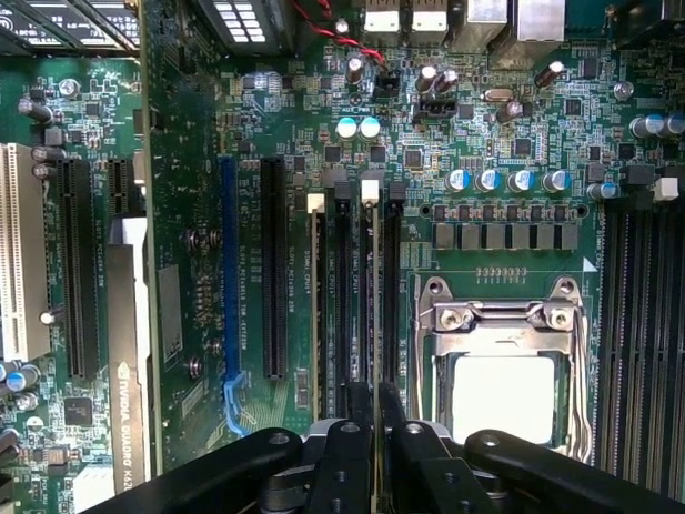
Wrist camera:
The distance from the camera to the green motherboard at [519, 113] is 17.3 cm.
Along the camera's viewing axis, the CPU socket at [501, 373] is 18.1 cm out.
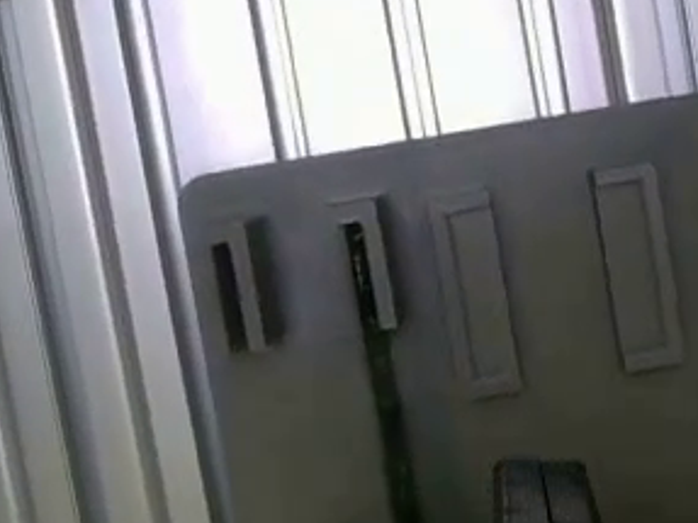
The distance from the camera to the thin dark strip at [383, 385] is 28.5 cm.
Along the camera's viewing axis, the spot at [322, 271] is 28.4 cm out.
